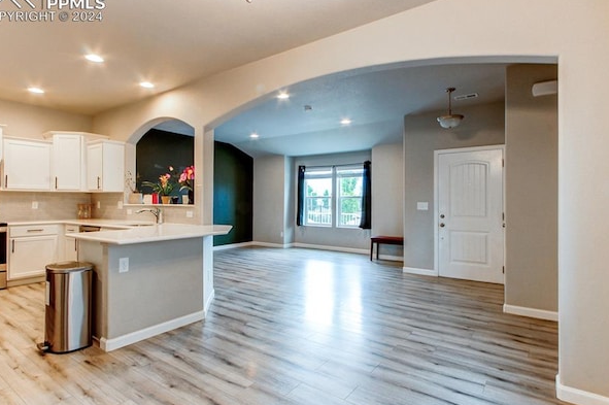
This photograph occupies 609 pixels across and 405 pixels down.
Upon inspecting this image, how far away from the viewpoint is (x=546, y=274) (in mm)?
3535

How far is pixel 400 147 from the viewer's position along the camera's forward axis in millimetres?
7383

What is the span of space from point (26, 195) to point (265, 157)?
5.46 meters

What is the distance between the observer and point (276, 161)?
9.21m

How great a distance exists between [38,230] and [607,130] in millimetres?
6477

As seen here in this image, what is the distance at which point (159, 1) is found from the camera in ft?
8.41

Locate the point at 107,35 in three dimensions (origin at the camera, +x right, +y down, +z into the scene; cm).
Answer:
(-186, -157, 310)

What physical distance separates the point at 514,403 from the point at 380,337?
3.80 ft

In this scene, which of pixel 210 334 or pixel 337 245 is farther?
pixel 337 245

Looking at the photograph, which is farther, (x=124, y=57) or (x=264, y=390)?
(x=124, y=57)

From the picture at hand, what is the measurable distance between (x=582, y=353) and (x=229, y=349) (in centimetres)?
250

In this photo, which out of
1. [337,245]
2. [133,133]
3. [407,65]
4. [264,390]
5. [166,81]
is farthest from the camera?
[337,245]

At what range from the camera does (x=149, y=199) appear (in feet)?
16.0

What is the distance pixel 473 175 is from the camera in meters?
5.26

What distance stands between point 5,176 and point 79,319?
3358 millimetres

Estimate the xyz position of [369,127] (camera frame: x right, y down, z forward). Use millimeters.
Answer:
(1316, -1519, 6608)

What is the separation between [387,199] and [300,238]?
2.93 metres

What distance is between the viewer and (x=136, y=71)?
393 centimetres

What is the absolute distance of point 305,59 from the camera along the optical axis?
128 inches

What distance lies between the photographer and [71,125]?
19.0 ft

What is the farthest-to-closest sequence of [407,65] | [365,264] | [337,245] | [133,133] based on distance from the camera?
[337,245]
[365,264]
[133,133]
[407,65]

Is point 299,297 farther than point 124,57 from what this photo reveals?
Yes

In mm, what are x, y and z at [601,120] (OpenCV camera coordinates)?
(1798, -498, 1971)
